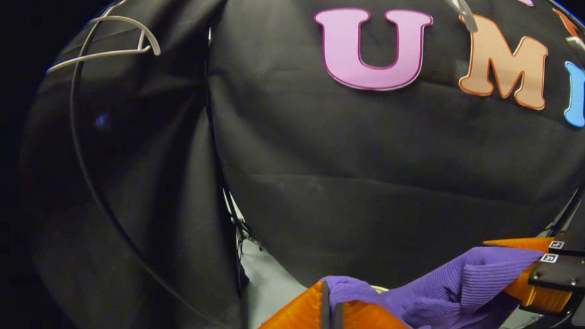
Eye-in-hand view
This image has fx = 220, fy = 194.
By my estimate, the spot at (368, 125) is 0.475 m from the camera.
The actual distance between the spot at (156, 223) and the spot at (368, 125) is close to 0.538 m.
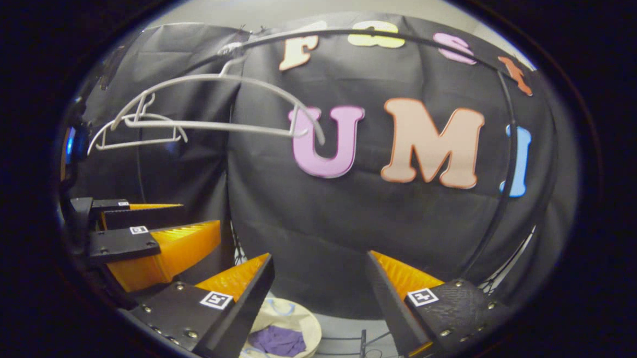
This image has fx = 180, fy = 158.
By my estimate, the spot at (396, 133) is 0.490 m from the camera.
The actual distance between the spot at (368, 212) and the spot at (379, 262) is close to 0.465 m.
